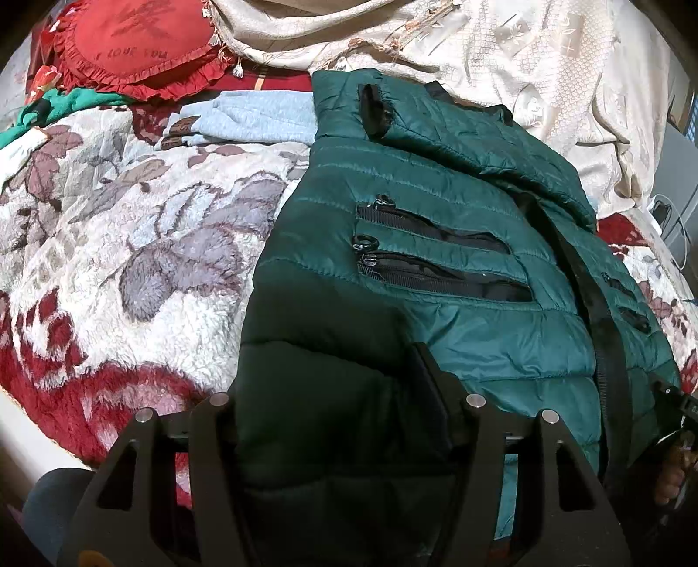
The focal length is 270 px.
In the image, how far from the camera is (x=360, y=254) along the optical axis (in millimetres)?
133

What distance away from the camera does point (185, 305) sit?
11.9cm

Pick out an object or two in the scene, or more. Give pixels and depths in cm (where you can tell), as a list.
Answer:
- folded light blue garment (244, 117): 27.7 cm
- dark green quilted puffer jacket (436, 244): 15.2 cm
- red heart cushion (135, 39)
- green cloth (65, 104)
- beige bedspread (501, 44)

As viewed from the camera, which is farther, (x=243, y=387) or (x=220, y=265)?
(x=220, y=265)

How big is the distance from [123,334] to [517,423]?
18.2 centimetres

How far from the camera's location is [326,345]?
3.79 inches

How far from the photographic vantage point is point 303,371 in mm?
85

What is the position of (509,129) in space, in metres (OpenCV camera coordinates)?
(0.255, -0.244, 0.307)

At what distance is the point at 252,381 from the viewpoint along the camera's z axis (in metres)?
0.08

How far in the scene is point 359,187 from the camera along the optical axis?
172 mm

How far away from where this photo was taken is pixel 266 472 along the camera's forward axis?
5.6cm

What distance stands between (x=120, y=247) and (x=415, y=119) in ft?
0.94

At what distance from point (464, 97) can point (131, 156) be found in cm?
56.1

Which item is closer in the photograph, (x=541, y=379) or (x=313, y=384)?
(x=313, y=384)

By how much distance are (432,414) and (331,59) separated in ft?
1.65

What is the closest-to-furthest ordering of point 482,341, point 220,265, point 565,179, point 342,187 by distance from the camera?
point 482,341 → point 220,265 → point 342,187 → point 565,179

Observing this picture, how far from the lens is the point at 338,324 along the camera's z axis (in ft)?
0.33

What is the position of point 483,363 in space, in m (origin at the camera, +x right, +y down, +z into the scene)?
(0.063, 0.035, 0.108)
